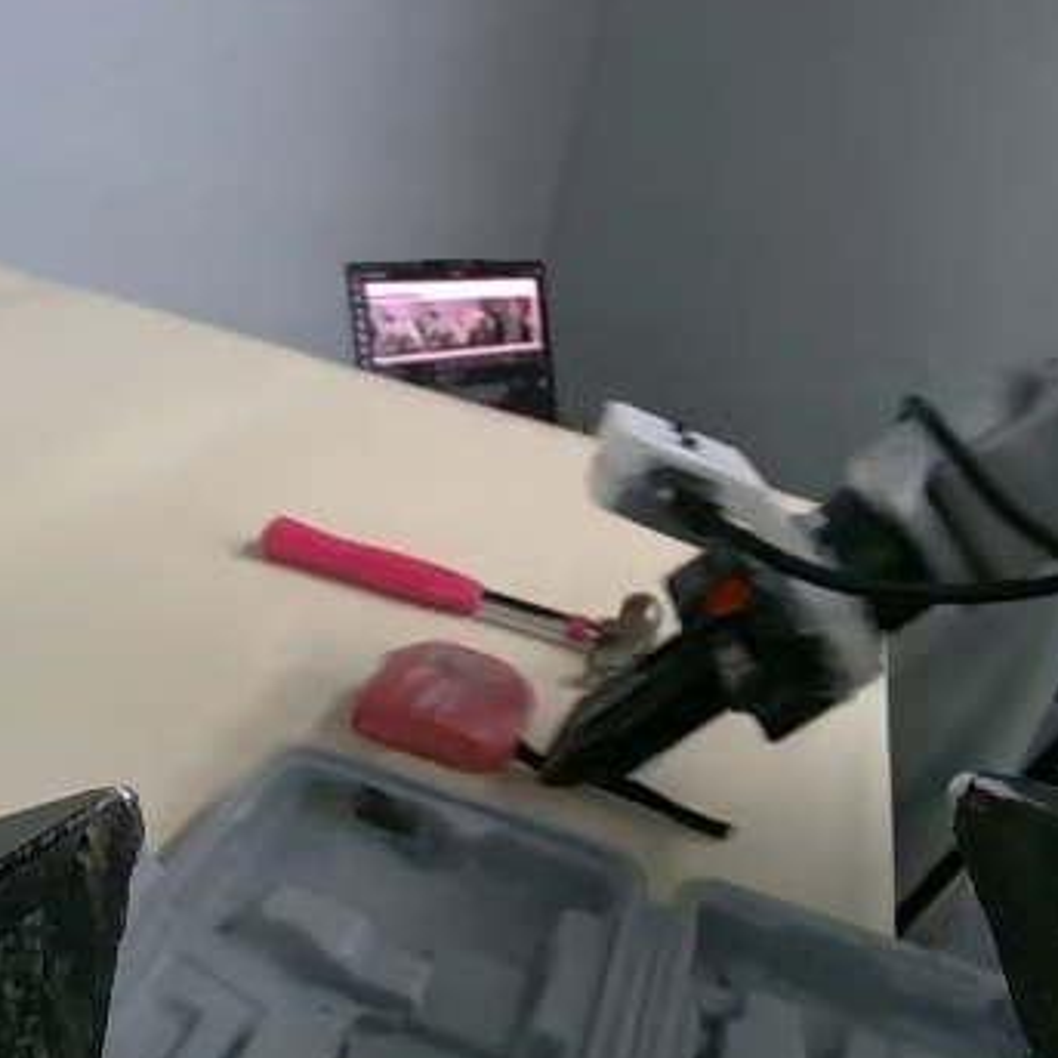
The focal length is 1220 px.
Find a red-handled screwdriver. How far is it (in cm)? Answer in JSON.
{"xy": [300, 547], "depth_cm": 52.2}
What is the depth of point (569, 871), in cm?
33.6
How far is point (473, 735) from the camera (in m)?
0.40
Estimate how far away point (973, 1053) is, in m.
0.31
